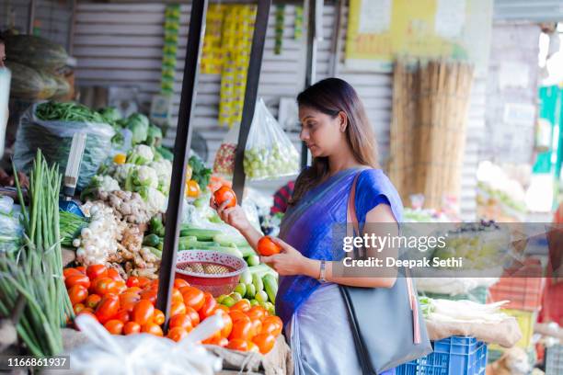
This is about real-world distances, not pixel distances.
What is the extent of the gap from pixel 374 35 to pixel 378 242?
6.53 m

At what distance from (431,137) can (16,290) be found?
6900mm

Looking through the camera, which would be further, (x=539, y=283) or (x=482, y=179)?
(x=482, y=179)

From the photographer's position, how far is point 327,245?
8.88ft

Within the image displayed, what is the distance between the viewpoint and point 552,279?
4.35 meters

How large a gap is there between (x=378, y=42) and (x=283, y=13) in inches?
54.3

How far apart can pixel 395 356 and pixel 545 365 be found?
4.18 m

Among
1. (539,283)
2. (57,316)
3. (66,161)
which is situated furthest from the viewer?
(539,283)

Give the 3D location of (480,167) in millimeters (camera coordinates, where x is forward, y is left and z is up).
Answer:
(9570, -3074, 305)

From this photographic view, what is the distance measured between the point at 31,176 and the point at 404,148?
641 cm

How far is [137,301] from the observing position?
8.04 feet

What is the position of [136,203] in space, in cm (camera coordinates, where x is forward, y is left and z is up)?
(400, 93, -10)

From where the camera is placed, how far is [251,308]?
281cm

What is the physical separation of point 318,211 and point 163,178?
2.20m

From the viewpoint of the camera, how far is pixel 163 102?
8.78m

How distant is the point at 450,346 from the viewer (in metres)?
3.51

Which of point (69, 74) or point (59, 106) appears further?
point (69, 74)

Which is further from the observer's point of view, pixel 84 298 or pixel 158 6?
pixel 158 6

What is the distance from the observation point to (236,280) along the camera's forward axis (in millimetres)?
3352

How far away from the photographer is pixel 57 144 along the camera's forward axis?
454cm

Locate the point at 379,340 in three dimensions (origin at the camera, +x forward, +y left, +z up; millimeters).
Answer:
(2662, -421, -658)

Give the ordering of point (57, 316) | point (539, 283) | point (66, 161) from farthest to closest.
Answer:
point (539, 283) > point (66, 161) > point (57, 316)

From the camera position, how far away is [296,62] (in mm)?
8672
